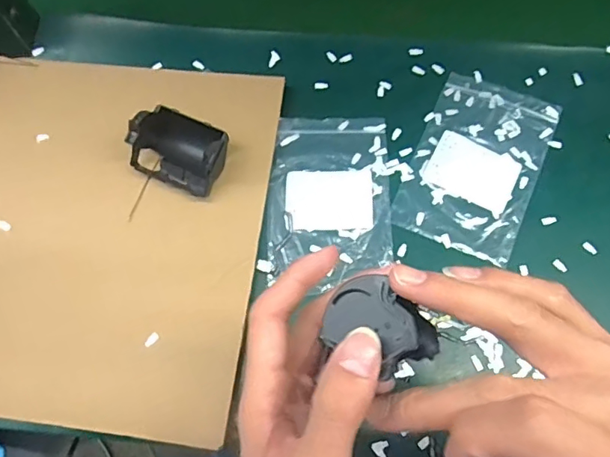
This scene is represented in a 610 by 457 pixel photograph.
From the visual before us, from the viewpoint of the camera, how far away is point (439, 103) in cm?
44.8

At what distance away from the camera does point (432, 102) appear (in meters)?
0.448

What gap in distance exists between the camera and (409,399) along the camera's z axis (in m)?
0.201

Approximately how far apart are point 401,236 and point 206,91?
8.25 inches

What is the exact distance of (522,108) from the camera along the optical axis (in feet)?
1.434

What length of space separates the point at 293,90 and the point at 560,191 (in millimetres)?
241

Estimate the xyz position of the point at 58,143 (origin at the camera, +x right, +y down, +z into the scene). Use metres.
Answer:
(-0.216, -0.074, 0.458)

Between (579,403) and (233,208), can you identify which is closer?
(579,403)

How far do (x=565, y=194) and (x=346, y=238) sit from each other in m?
0.181

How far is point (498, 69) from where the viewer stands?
45.2 cm

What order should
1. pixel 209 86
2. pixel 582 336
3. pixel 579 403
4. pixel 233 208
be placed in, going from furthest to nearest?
pixel 209 86 > pixel 233 208 > pixel 582 336 > pixel 579 403

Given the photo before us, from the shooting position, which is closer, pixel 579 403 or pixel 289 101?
pixel 579 403

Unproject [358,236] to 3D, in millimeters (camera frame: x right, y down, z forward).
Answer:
(43, 7, 408)

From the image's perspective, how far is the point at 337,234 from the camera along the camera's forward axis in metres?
0.410

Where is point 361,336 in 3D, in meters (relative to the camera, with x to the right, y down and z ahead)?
(0.022, 0.042, 0.197)

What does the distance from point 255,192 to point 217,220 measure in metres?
0.038

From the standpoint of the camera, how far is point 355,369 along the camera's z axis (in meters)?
0.192

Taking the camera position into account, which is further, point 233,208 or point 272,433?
point 233,208

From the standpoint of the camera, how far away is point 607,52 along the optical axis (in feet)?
1.471

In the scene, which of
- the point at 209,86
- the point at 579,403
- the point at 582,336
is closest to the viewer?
the point at 579,403

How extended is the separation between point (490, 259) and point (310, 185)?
6.08 inches

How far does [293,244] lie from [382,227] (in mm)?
73

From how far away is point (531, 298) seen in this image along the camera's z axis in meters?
0.202
